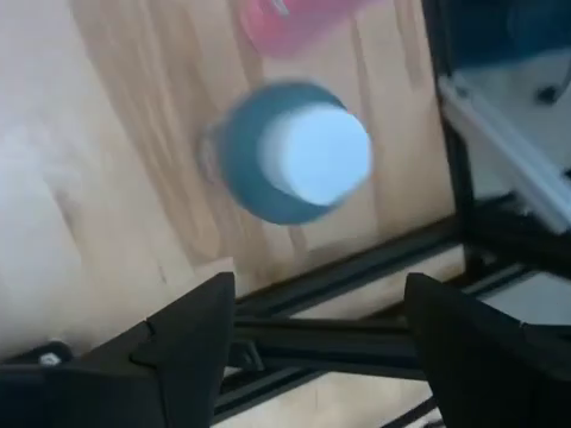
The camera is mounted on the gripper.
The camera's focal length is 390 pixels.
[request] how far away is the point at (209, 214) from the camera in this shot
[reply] 26.2 cm
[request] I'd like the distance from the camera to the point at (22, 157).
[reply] 22.4 cm
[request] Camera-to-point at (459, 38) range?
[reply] 30.1 cm
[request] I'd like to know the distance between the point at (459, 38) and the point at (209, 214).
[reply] 23.7 cm
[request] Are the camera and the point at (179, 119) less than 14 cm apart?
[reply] no
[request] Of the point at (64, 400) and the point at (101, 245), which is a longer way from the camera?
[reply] the point at (101, 245)
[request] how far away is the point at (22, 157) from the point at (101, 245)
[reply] 6.7 cm
